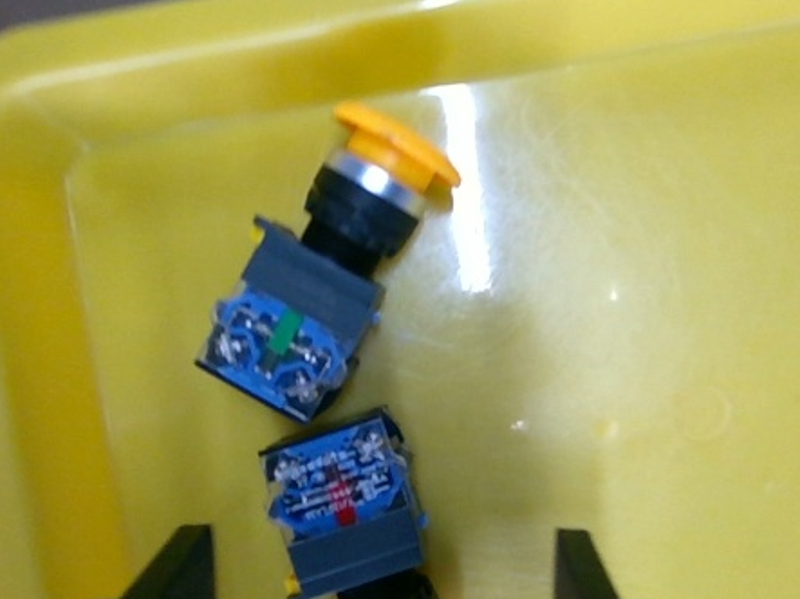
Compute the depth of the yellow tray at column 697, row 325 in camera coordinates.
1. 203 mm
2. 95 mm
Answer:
1
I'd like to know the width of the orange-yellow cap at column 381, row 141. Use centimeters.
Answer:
1.1 cm
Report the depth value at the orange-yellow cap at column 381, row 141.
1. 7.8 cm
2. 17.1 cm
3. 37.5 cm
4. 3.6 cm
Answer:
2
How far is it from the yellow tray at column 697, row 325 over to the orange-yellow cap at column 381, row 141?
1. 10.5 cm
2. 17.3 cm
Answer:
1
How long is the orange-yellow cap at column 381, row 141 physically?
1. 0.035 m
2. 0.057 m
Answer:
1
